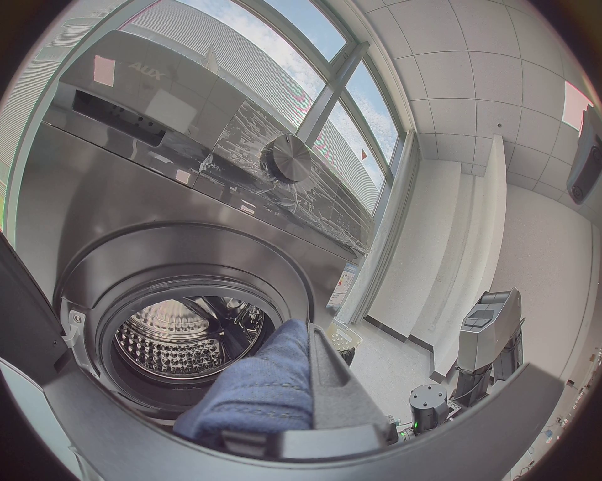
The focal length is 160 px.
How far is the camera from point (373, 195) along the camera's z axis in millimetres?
1904

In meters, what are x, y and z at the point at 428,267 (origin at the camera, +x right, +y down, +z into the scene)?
(1.726, 0.368, 1.837)

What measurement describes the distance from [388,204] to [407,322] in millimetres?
1590

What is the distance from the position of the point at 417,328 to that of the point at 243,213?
2.64 meters

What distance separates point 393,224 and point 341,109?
4.747ft

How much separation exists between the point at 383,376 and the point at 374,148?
219.4cm

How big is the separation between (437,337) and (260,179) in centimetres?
274.3

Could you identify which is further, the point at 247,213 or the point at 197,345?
the point at 197,345

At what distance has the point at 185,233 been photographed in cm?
14.6

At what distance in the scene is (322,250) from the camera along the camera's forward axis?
0.899 feet

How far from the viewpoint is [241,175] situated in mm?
154

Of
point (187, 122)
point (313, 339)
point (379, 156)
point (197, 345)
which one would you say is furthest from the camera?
point (379, 156)

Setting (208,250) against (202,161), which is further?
(208,250)

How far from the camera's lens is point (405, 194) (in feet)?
6.49

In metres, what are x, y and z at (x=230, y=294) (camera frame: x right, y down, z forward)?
(-0.090, 0.069, 0.194)

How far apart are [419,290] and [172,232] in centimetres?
250.8

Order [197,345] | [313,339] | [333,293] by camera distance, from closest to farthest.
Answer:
[313,339], [333,293], [197,345]

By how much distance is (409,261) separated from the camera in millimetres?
2018

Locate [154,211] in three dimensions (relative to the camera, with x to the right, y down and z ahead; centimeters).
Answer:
(-13.5, -2.7, 11.7)

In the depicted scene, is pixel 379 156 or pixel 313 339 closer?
pixel 313 339

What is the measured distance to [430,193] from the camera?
2.02 metres

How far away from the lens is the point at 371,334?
177.4cm

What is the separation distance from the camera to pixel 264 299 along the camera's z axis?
0.23 m
